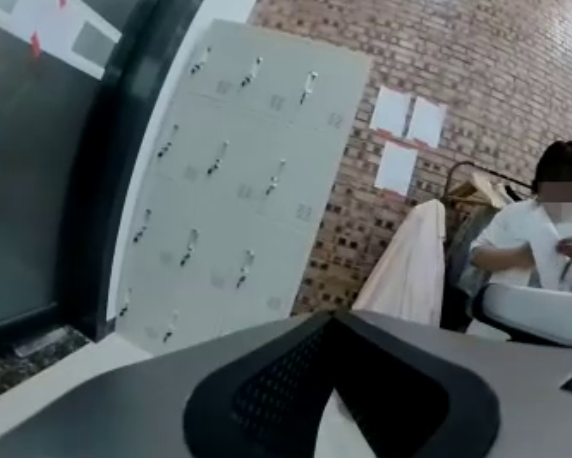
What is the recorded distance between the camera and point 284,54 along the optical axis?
109.7cm

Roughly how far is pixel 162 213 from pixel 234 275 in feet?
1.557

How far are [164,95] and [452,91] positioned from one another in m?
1.767

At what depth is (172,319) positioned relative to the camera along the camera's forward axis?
53.58 inches

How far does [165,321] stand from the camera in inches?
53.94

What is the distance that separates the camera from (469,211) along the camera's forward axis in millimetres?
1435

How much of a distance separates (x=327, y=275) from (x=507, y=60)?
2.085 meters

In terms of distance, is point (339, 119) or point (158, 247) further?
point (158, 247)

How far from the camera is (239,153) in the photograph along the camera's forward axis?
118.9 centimetres

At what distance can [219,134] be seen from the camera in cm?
119.5

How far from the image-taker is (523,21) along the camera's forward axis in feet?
3.677

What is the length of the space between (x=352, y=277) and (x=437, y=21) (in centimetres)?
193.9

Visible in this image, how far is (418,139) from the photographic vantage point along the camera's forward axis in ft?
4.667

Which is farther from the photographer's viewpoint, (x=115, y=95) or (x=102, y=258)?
(x=102, y=258)

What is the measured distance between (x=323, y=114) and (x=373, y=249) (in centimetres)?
89.5

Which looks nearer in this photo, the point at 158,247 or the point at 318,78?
the point at 318,78

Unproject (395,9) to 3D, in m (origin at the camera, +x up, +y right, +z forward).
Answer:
(1.566, 0.739, 1.320)

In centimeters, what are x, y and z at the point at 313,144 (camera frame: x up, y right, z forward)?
(38.2, 11.9, 113.0)

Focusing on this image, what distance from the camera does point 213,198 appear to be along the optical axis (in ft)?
4.050

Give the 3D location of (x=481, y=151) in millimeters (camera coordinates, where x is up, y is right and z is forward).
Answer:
(482, 1298, 1361)

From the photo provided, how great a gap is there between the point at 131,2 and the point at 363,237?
1793 mm
